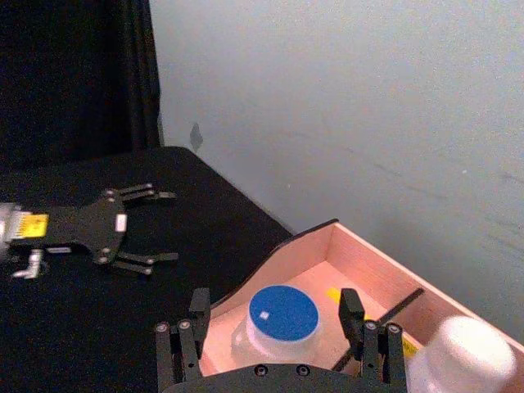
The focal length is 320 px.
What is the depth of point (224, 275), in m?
0.458
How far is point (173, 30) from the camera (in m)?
0.729
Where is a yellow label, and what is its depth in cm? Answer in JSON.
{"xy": [33, 227], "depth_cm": 29.9}
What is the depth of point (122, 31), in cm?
76.8
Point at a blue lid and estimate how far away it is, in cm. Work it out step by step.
Pixel: (282, 311)
Endpoints: (250, 313), (318, 313)
Size in pixels = 318 - 250 = 68 px
Actual size ~ 4.9 cm
Distance = focal length * actual size / size in pixels = 320 * 4.9 / 68 = 23.1 cm
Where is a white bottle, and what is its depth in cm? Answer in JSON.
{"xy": [467, 358], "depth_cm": 16.2}
